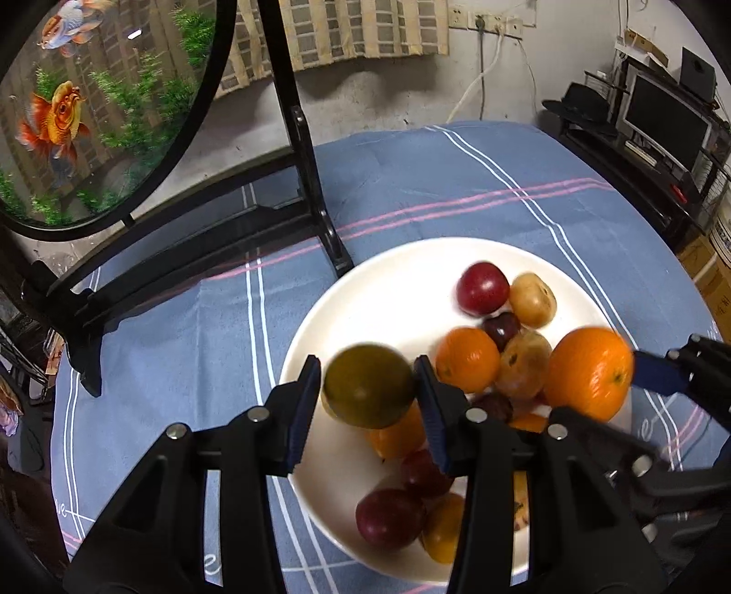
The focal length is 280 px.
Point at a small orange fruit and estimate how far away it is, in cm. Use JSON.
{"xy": [468, 357], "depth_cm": 15.7}
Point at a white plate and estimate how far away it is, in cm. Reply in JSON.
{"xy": [397, 299], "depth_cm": 21.9}
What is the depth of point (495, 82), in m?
0.740
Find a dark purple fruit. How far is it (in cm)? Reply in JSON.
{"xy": [389, 516], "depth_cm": 10.8}
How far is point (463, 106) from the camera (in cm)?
77.9
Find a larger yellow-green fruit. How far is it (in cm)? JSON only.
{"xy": [369, 380], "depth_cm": 10.0}
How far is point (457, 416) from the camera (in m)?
0.079
